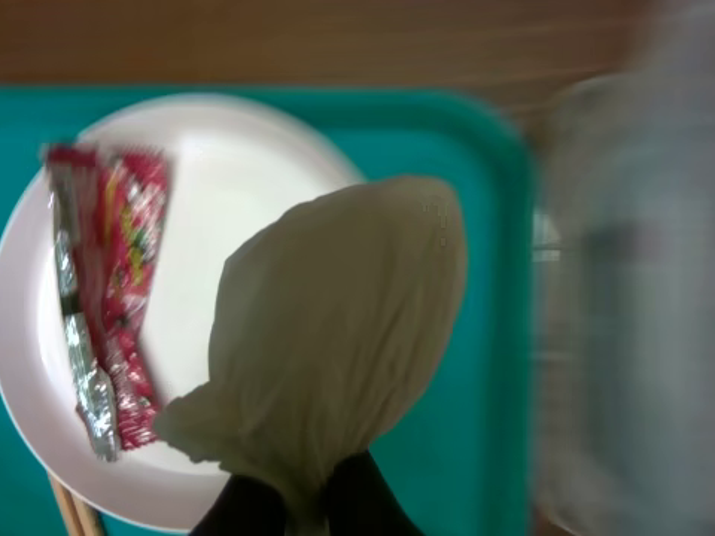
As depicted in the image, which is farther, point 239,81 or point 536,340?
point 239,81

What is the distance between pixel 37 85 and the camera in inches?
9.20

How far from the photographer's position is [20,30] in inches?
9.27

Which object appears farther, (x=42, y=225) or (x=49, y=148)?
(x=42, y=225)

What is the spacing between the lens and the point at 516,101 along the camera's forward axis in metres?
0.23

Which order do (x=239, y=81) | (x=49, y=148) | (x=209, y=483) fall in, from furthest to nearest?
(x=239, y=81), (x=209, y=483), (x=49, y=148)

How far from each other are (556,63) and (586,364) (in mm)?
134

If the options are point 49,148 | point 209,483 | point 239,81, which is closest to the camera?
point 49,148

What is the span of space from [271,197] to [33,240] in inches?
4.51

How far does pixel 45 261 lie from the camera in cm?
21.5

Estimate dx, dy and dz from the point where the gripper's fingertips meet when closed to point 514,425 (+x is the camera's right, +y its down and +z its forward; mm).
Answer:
(75, 30, 113)

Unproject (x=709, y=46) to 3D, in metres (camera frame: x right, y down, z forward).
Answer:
(0.151, -0.096, 0.224)

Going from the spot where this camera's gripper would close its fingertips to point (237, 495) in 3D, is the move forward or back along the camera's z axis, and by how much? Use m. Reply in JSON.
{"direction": "back", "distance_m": 0.032}

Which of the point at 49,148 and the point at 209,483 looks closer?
the point at 49,148

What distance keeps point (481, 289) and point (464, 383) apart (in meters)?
0.04

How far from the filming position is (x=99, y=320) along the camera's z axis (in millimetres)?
200

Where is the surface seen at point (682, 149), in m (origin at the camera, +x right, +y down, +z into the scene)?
(0.137, -0.050, 0.219)

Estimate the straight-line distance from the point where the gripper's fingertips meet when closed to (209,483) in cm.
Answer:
14.0

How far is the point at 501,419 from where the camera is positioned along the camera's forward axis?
211 mm

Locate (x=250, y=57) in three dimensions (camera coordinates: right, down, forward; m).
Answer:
(-0.052, -0.103, 0.231)

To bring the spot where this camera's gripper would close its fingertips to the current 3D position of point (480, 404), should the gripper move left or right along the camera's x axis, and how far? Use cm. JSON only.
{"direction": "right", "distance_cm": 6.3}

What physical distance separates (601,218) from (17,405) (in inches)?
10.65

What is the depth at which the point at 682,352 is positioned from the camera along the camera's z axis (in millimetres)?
215

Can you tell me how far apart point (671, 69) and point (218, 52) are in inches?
8.07

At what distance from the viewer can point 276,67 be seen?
0.23 m

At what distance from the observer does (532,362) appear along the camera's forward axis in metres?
0.21

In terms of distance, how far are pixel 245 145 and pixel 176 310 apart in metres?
0.08
